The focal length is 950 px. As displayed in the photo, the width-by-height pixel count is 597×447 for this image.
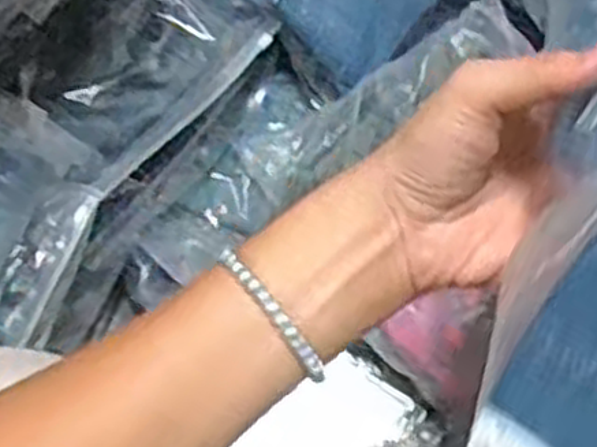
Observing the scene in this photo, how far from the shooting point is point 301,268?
371 mm

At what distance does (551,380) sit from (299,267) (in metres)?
0.123

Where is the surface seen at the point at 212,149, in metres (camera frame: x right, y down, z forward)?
(-0.059, -0.052, 0.676)

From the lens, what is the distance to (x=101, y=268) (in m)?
0.613

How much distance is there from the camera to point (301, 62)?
682 mm

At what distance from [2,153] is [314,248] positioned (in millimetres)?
236

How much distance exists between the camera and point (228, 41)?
64.6 cm

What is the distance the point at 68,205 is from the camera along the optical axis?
56.0cm

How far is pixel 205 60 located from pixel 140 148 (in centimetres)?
8.4

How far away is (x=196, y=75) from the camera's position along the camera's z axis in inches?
25.46

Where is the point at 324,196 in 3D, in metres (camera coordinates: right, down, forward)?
(0.011, -0.011, 0.384)

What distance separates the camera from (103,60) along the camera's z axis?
1.977 ft

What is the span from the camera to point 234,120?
0.692 meters

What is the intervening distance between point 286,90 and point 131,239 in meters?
0.167

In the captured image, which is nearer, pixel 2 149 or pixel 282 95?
pixel 2 149

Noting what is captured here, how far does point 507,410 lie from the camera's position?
279mm

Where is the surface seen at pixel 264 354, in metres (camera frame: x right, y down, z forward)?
(-0.012, 0.048, 0.364)

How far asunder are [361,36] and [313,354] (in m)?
0.368

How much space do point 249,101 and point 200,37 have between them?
0.084 metres
